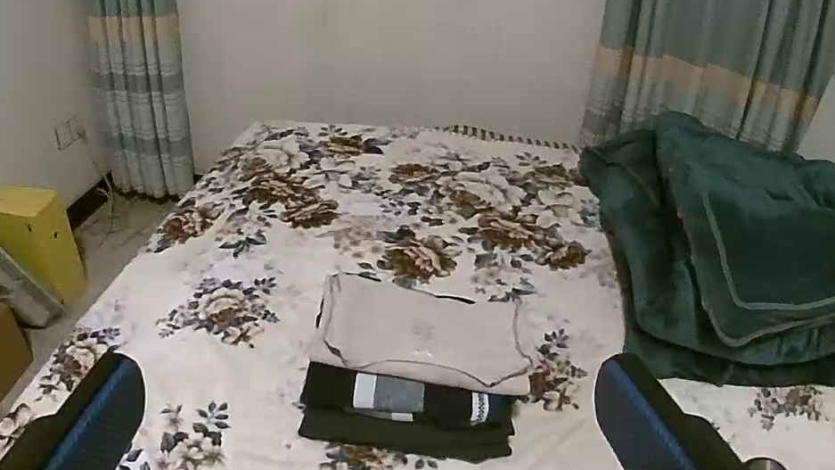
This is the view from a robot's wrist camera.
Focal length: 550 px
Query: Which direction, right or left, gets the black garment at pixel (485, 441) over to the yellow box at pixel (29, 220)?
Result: left
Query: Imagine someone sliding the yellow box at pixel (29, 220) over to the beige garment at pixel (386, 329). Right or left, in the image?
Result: right
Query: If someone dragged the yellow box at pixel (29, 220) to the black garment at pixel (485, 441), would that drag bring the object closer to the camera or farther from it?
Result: closer
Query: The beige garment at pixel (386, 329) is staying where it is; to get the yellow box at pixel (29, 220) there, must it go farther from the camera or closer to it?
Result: closer
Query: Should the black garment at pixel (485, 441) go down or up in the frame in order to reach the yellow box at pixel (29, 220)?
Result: up
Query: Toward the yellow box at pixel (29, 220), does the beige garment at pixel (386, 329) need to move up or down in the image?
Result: up
